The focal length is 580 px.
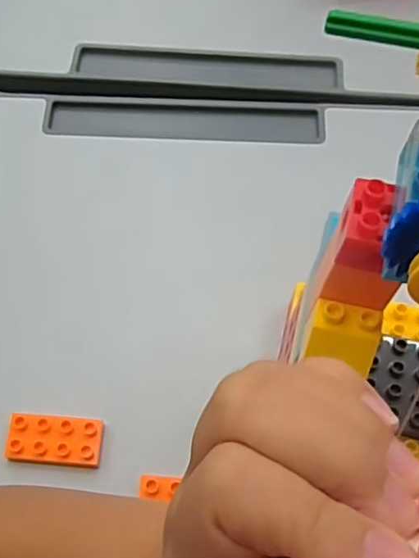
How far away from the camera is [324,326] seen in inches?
11.08

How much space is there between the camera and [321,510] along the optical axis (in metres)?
0.11

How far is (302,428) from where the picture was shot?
0.12 metres

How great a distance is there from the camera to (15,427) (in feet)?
1.22

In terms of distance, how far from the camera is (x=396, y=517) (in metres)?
0.12

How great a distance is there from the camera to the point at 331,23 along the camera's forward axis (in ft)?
0.63

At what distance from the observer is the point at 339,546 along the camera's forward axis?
106mm

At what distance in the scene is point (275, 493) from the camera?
0.11 m
